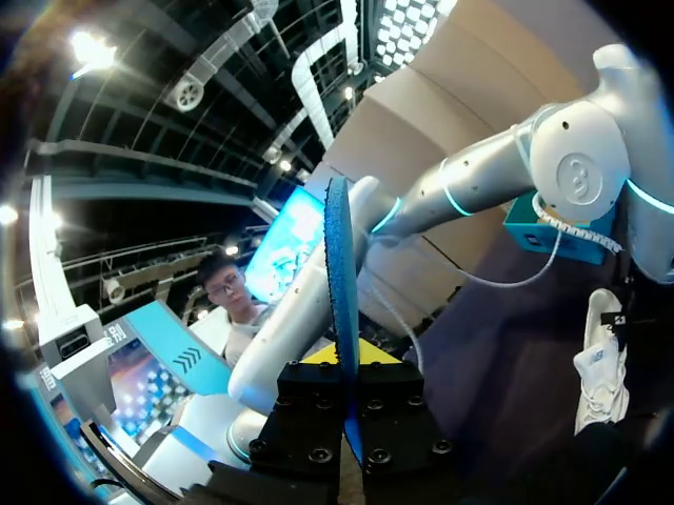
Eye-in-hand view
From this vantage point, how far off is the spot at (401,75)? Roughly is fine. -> Looks like 145 centimeters.
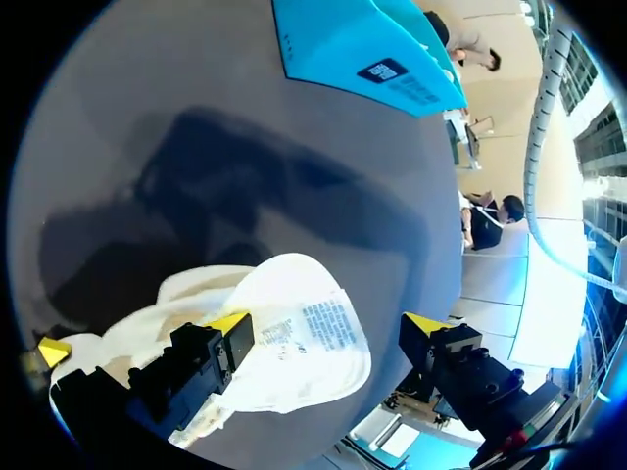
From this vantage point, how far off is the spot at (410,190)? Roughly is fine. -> Looks like 38 centimeters.
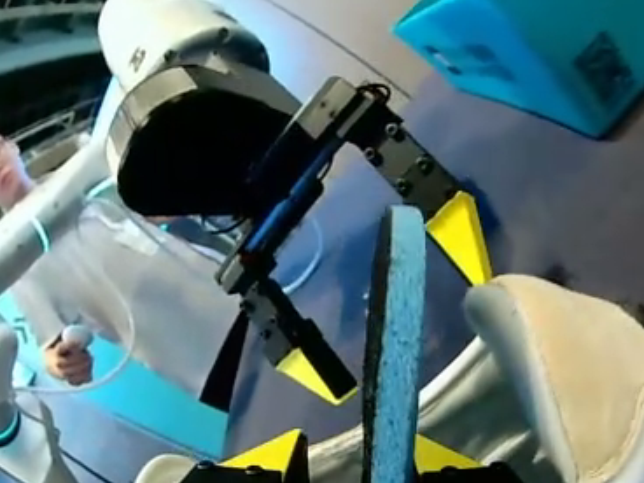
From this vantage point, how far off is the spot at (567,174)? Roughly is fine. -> Looks like 22 centimeters.
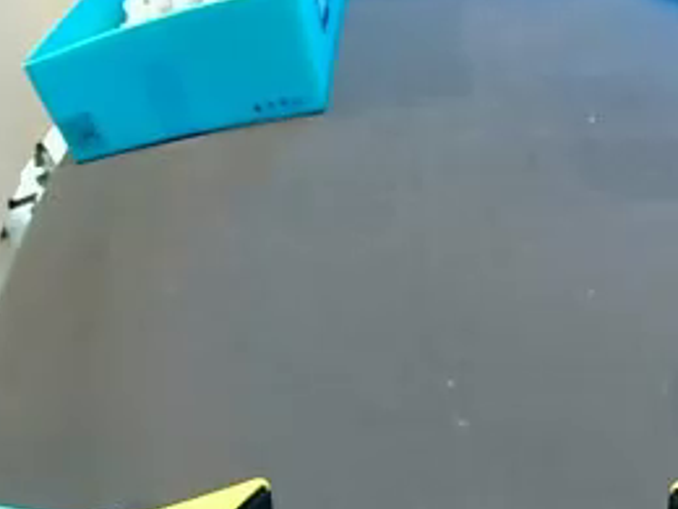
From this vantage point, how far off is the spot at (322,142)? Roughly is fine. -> Looks like 50 centimeters.
